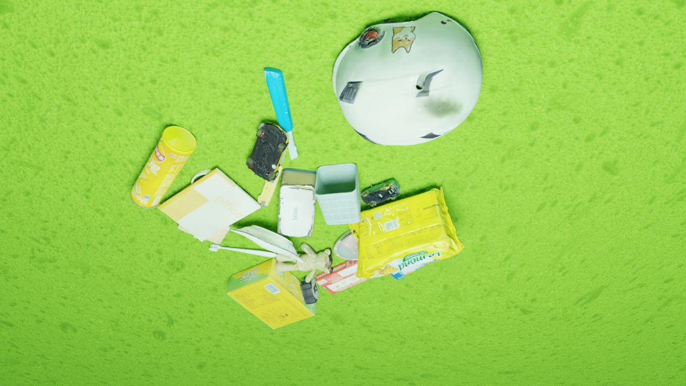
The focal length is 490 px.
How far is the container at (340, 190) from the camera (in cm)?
108.7
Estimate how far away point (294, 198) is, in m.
1.097
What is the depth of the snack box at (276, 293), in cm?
138.0
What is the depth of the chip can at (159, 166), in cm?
107.0
